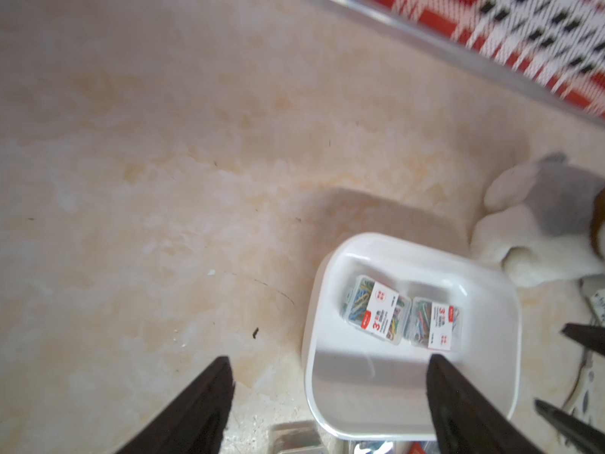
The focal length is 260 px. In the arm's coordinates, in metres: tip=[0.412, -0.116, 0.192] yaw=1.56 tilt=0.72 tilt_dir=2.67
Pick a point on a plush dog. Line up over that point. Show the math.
Plush dog: pixel (567, 224)
Spot straight below the gripper: (264, 305)
Offset right in the image: about 0.311 m
Offset up in the image: about 0.079 m
Image right, in the arm's axes = (cos(yaw), sin(yaw)) = (cos(1.56), sin(1.56)) = (0.011, 1.000)
Image up, in the arm's axes = (-sin(yaw), cos(yaw)) = (-1.000, 0.011)
Move = offset right * image right + offset up * image up = 0.311 * (0.011, 1.000) + 0.079 * (-1.000, 0.011) = (-0.076, 0.312) m
Goal = tip + move = (0.412, -0.116) + (-0.076, 0.312) = (0.336, 0.196) m
Distance to move = sqrt((-0.076)^2 + 0.312^2) = 0.321 m
Lined up before the move (within 0.02 m)? 0.321 >= 0.02, so no
